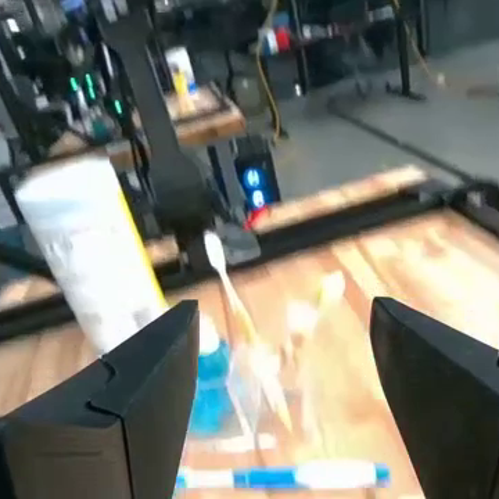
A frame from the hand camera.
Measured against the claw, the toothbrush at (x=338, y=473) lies right.
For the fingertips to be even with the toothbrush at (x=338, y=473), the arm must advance 158mm.
